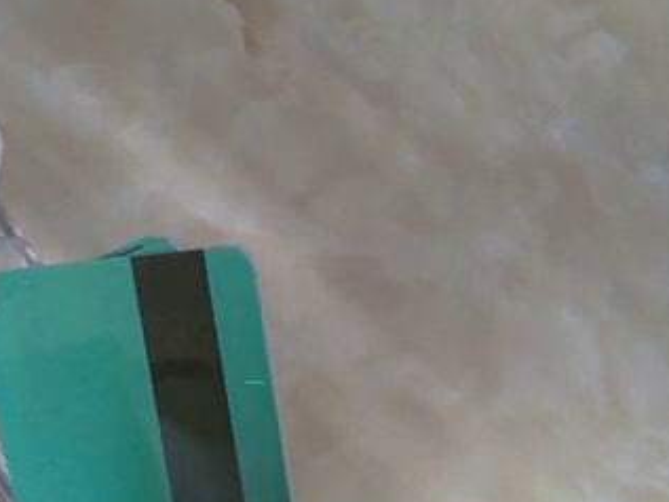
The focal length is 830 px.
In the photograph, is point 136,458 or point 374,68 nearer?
point 136,458

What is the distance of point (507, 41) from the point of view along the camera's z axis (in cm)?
24.1

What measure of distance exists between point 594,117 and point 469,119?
3.7cm

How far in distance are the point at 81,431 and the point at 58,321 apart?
0.012 metres

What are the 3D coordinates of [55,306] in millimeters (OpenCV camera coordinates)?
(-30, 6, 88)

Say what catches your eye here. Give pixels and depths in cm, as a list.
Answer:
- teal credit card (96, 416): 8.8 cm

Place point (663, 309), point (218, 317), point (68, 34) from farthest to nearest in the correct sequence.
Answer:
1. point (663, 309)
2. point (68, 34)
3. point (218, 317)

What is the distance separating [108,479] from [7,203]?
13.7cm

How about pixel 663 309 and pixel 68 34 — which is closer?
pixel 68 34

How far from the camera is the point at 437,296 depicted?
22.5 cm

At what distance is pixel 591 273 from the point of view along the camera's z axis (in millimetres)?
235

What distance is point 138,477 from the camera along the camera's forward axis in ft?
0.288

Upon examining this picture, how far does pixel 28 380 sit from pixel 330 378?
132 millimetres

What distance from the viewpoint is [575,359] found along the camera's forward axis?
23.0 centimetres

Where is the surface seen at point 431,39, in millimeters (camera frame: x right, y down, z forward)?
(26, -59, 237)

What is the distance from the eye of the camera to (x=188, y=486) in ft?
0.285

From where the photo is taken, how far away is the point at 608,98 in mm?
244

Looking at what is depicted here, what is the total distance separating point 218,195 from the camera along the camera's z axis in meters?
0.218
